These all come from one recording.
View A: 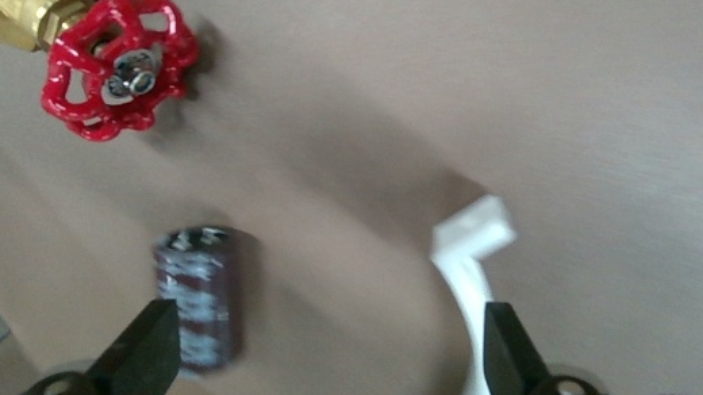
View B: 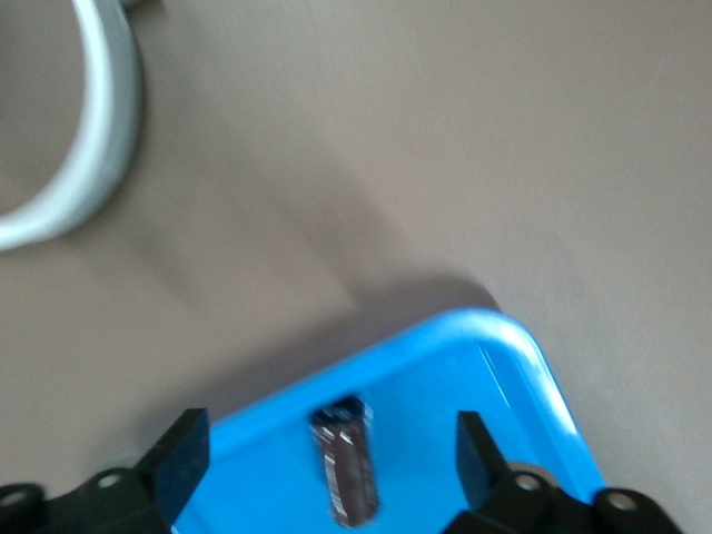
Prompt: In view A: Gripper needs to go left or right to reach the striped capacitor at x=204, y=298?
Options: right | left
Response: left

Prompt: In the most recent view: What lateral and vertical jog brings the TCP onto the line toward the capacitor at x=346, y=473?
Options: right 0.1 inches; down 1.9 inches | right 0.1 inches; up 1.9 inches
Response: right 0.1 inches; down 1.9 inches

